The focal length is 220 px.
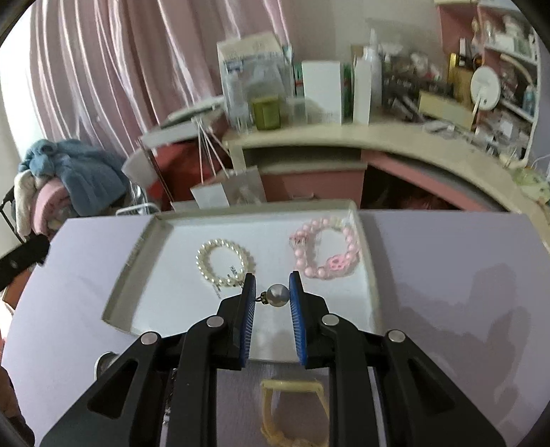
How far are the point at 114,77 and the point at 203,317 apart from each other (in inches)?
42.71

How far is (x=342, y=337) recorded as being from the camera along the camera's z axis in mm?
68

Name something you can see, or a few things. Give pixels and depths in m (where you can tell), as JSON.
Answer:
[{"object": "pearl bracelet", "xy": [225, 262]}, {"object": "shallow white tray", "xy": [145, 239], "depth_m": 0.283}, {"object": "grey pearl pendant", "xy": [277, 295], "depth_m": 0.119}]

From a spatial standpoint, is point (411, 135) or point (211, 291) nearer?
point (211, 291)

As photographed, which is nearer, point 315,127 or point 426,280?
point 426,280

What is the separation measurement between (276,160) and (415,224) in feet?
1.480

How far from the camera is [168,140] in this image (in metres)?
0.516

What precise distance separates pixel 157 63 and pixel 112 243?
824 mm

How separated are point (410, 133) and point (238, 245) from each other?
578 mm

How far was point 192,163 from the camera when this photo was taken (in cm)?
63.7

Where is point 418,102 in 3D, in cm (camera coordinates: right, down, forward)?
(50.1, -42.0, 55.1)

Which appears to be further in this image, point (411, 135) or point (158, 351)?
point (411, 135)

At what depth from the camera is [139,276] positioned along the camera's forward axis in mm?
252

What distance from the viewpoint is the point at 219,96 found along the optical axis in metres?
0.758

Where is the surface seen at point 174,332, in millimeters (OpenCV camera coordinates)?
(-108, 117, 197)

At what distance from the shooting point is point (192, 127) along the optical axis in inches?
19.42

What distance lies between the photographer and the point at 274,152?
2.093 feet

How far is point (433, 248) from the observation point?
223 millimetres
